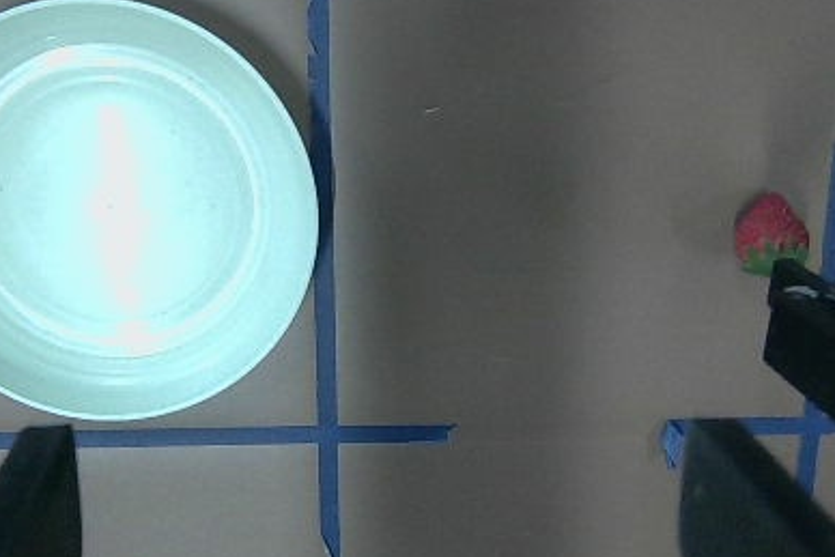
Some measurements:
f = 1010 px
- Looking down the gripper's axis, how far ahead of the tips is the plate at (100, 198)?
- 0.312 metres
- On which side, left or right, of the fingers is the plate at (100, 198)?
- Left
